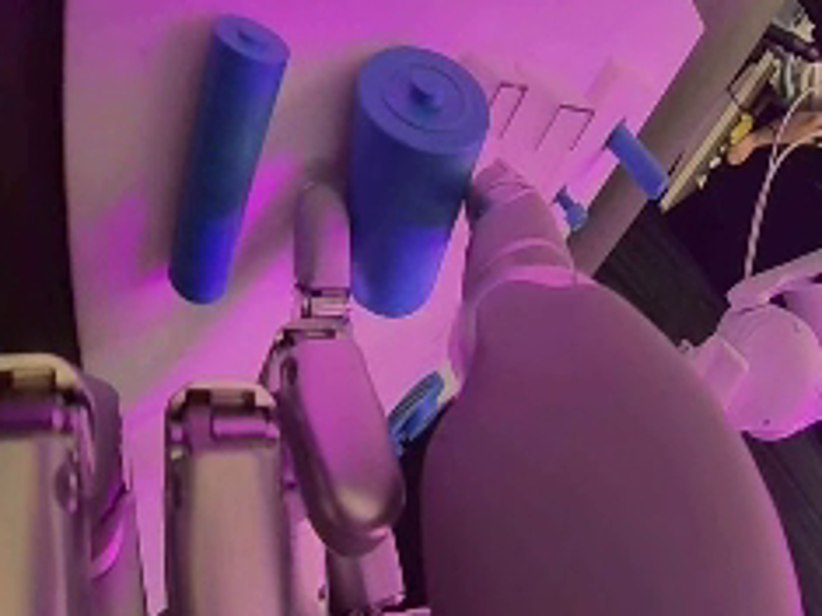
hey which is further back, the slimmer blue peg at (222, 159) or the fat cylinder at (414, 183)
the fat cylinder

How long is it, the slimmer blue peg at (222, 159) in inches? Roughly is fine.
2 inches

